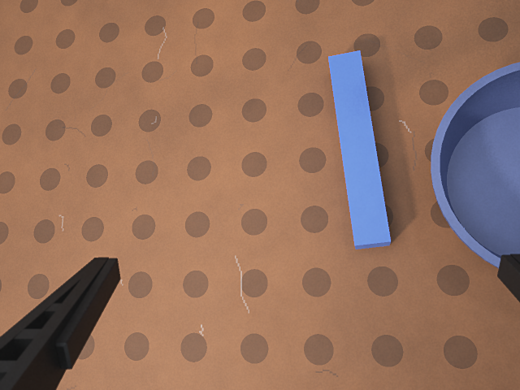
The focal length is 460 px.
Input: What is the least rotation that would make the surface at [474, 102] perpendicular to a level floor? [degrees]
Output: 13
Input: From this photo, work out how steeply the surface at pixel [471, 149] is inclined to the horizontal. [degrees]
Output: 0
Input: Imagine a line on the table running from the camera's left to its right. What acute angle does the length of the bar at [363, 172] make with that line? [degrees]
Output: 85
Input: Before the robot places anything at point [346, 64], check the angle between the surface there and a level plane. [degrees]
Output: 0
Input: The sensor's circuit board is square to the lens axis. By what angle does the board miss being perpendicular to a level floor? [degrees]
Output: 71
